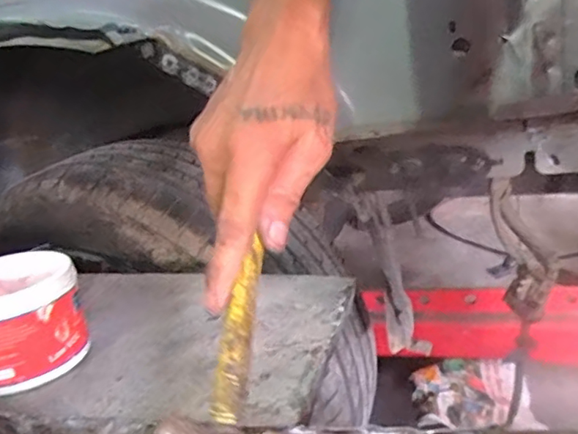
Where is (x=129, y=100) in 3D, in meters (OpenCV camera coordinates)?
(-0.352, -0.258, 1.210)

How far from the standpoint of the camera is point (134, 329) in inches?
19.30

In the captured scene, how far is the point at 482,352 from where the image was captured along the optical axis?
4.010 feet

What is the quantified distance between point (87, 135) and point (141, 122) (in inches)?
5.06

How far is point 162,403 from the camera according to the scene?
0.378m

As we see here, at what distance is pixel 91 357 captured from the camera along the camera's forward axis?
446mm

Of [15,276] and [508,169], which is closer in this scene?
[15,276]

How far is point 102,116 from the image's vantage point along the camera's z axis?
117.4 cm

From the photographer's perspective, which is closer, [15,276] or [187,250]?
[15,276]

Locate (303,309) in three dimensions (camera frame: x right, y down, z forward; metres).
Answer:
(0.013, 0.081, 0.485)

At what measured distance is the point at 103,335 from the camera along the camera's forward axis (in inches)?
19.04

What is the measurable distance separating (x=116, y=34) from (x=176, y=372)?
0.377 meters

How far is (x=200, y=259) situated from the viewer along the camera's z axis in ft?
2.288

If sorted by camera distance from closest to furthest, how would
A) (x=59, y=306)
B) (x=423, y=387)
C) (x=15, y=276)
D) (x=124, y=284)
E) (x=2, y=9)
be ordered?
(x=59, y=306)
(x=15, y=276)
(x=124, y=284)
(x=2, y=9)
(x=423, y=387)

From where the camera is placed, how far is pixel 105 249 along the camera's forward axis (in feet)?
2.410

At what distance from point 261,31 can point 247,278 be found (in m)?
0.149

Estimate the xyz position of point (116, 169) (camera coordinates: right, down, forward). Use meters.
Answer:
(-0.242, -0.066, 0.767)

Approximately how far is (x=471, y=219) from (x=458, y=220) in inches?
1.81

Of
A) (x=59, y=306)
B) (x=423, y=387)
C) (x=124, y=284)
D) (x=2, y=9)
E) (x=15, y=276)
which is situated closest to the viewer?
(x=59, y=306)

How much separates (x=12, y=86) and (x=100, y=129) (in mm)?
207

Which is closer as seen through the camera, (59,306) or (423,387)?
(59,306)

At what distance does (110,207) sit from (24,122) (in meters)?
0.499

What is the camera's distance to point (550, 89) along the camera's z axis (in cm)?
59.1
